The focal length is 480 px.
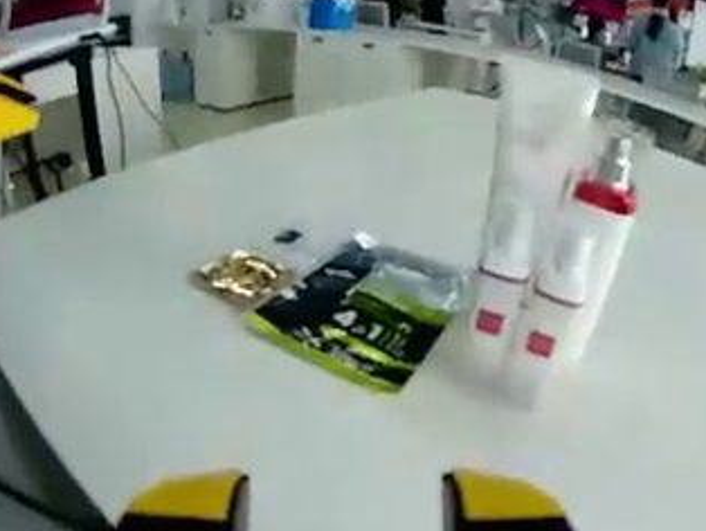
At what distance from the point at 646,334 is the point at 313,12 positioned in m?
3.151

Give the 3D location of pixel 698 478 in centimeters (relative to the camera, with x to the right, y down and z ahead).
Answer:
(21.6, 13.2, 21.3)

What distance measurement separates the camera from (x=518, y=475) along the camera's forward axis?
227 millimetres

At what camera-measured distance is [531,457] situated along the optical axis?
9.29 inches

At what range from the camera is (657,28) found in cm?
283.8

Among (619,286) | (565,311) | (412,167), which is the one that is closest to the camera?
(565,311)

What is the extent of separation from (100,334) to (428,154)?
1.685ft

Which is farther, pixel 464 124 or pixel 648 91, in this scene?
pixel 648 91

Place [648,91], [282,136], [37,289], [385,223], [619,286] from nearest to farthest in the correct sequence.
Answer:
[37,289] < [619,286] < [385,223] < [282,136] < [648,91]

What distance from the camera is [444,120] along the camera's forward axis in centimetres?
85.6

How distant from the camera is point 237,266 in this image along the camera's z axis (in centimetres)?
38.2

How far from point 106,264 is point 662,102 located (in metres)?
2.611

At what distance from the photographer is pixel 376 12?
4.135 m

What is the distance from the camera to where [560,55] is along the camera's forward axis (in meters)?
3.308

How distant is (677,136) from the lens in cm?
249.0

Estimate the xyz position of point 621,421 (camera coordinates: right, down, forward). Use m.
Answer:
(0.174, 0.100, 0.257)

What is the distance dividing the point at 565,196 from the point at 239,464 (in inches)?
9.31

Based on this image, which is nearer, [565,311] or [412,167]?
[565,311]

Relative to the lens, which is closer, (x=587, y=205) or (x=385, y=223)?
(x=587, y=205)

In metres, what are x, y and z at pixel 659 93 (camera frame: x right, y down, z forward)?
(1.940, -1.079, 2.366)

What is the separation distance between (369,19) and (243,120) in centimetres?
181.1

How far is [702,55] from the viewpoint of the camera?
3517 mm

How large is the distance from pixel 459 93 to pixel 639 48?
299.4 cm
